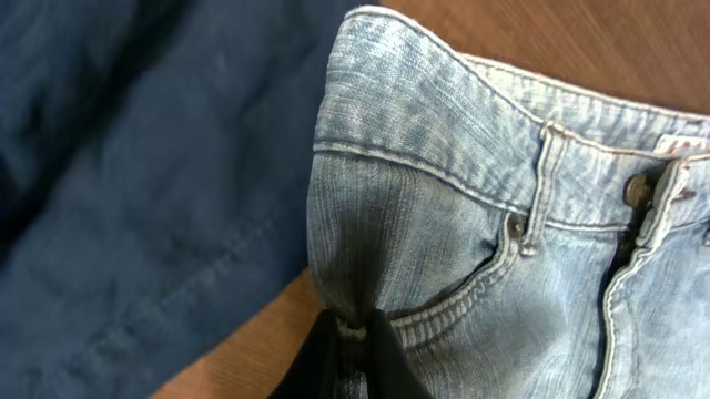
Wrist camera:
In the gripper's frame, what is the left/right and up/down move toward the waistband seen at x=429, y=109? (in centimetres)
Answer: Right by 3 cm; up by 4 cm
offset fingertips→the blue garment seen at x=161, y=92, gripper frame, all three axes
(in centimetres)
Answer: Left by 6 cm; up by 5 cm; forward by 4 cm
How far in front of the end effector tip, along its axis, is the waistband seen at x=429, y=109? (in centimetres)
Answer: 7 cm
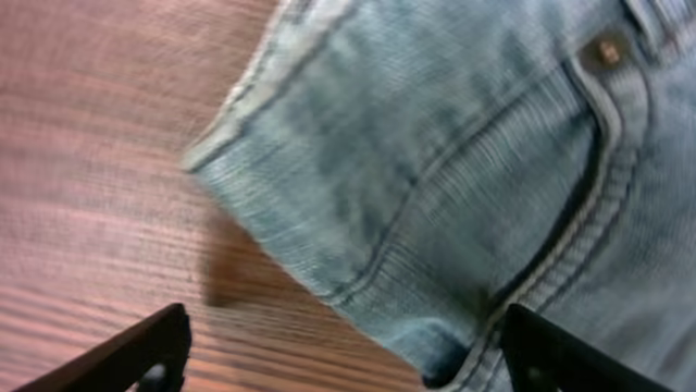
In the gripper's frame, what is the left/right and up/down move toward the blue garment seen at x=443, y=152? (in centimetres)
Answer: Right by 3 cm; up by 4 cm
